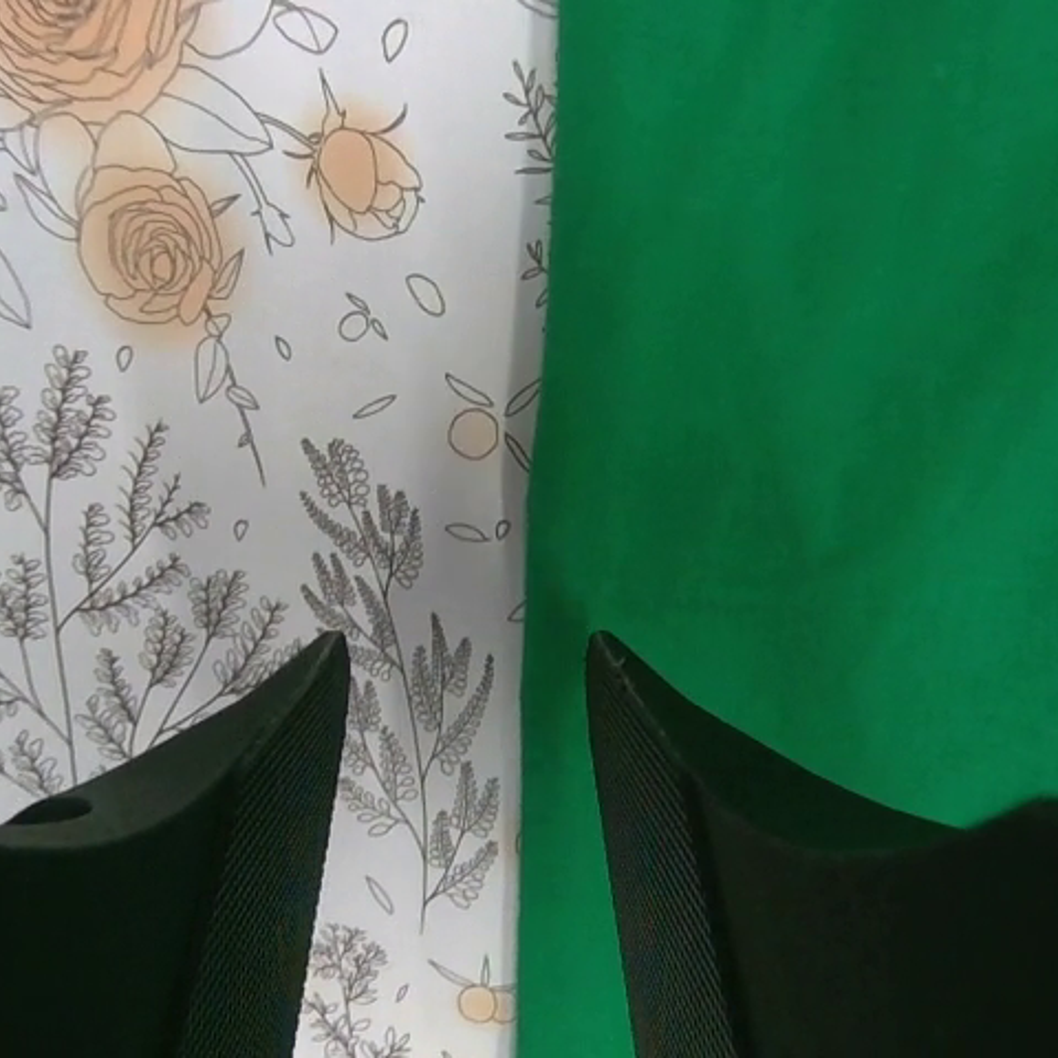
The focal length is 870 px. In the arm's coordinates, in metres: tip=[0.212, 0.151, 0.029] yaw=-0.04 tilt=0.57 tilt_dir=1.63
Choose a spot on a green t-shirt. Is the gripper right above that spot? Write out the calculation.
Green t-shirt: pixel (847, 331)
Spot straight below the gripper: (472, 609)
Error right in the picture: about 0.062 m
Error up in the picture: about 0.054 m
Picture right, in the arm's axes = (cos(yaw), sin(yaw)) = (cos(-0.04), sin(-0.04)) = (0.999, -0.040)
Picture up, in the arm's axes = (-sin(yaw), cos(yaw)) = (0.040, 0.999)
Move = error right * picture right + error up * picture up = 0.062 * (0.999, -0.040) + 0.054 * (0.040, 0.999) = (0.064, 0.051) m
Goal = tip + move = (0.212, 0.151) + (0.064, 0.051) = (0.276, 0.202) m
Distance to move = sqrt(0.064^2 + 0.051^2) = 0.082 m
Lined up (within 0.02 m)? 0.082 >= 0.02, so no
